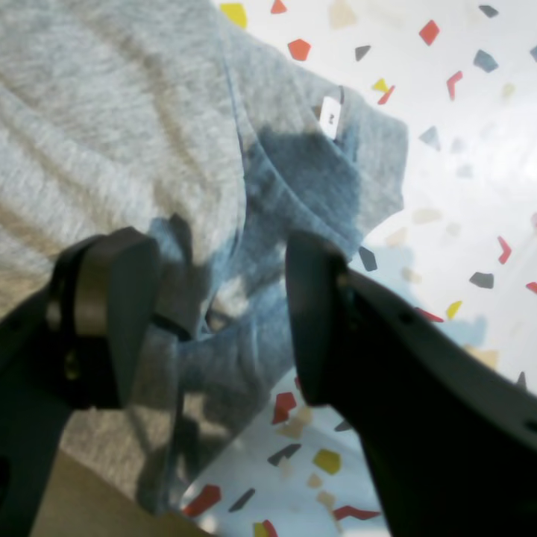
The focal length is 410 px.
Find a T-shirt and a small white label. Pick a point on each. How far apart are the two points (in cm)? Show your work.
T-shirt: at (45, 150), depth ≈ 16.1 cm
Small white label: at (330, 117), depth ≈ 17.3 cm
Offset in the image plane ≈ 11.7 cm
Depth offset = 17.3 - 16.1 = 1.2 cm
Straight-line distance = √(offset in the image plane² + depth offset²) = √(11.7² + 1.2²) = 11.8 cm
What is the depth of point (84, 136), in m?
0.163
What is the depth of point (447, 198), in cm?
18.6
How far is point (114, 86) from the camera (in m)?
0.161
